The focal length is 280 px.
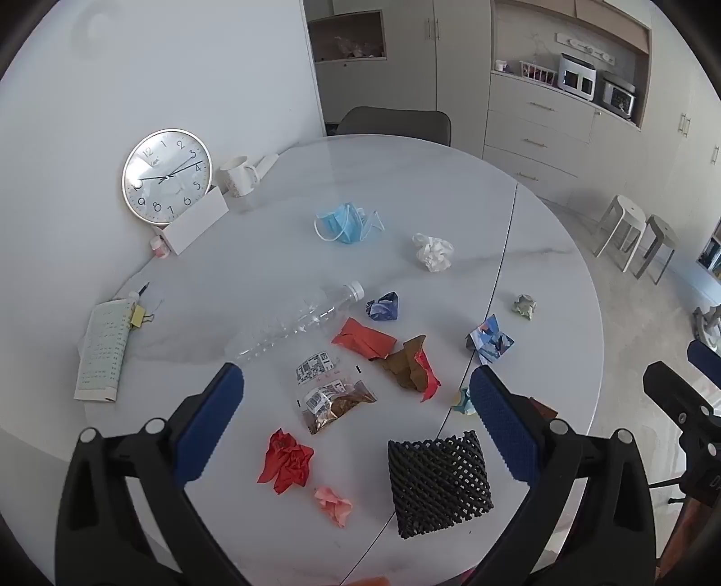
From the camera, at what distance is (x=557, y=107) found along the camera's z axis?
1166 millimetres

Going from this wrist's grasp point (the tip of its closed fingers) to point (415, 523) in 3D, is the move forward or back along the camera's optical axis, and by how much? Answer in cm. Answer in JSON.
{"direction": "forward", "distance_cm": 7.1}

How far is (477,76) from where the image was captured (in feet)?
4.364

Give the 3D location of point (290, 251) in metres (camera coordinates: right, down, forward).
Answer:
(-0.134, -0.088, 0.551)

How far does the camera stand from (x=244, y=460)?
31.2cm

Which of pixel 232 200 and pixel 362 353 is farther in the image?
pixel 232 200

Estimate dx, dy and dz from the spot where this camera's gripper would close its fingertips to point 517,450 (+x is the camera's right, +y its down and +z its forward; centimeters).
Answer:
(5.1, 1.4, -6.5)

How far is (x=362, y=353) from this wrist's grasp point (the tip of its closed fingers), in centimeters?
26.2

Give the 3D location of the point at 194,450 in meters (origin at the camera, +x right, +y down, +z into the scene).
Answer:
(-0.051, 0.049, 0.067)

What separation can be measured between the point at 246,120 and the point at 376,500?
0.992m

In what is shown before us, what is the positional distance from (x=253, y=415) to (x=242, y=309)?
19.7 centimetres

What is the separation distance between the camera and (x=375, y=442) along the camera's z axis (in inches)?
12.57

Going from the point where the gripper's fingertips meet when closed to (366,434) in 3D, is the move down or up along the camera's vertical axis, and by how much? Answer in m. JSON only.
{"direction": "down", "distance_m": 0.145}

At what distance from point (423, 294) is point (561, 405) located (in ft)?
0.958

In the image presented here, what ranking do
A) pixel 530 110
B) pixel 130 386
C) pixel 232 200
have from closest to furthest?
1. pixel 130 386
2. pixel 232 200
3. pixel 530 110

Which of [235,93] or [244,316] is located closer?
[244,316]

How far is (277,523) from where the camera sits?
257 mm

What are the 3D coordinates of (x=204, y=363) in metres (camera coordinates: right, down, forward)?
(-0.256, 0.117, 0.410)

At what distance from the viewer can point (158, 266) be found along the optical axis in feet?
1.933

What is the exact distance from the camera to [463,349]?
383 mm

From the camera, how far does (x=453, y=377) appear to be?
36.0cm

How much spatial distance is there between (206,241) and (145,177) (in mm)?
247

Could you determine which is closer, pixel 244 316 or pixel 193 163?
pixel 244 316

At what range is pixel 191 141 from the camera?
54.4 centimetres

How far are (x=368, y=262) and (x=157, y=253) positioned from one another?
549mm

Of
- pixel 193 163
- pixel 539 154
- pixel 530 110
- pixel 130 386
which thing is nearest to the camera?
pixel 130 386

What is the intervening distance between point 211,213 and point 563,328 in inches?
32.63
